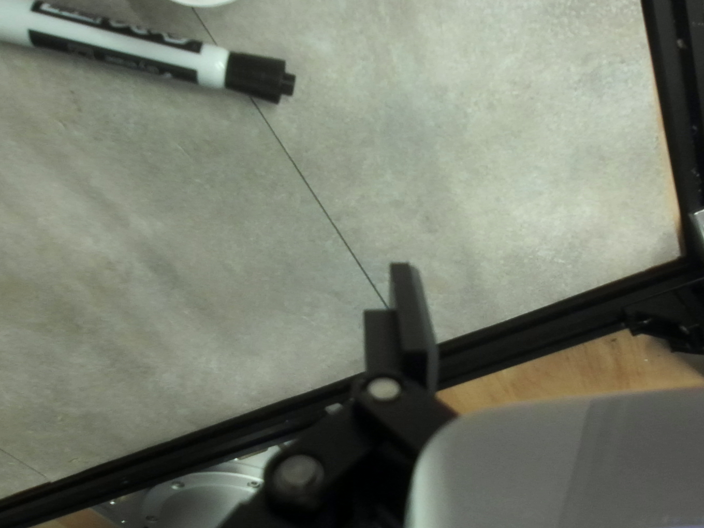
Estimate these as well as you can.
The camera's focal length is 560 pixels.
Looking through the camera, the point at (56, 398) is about 35 centimetres away.
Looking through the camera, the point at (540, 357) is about 31 centimetres away.
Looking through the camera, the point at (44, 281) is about 29 centimetres away.
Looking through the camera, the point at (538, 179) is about 27 centimetres away.
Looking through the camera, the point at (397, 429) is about 10 centimetres away.
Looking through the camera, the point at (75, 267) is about 29 centimetres away.
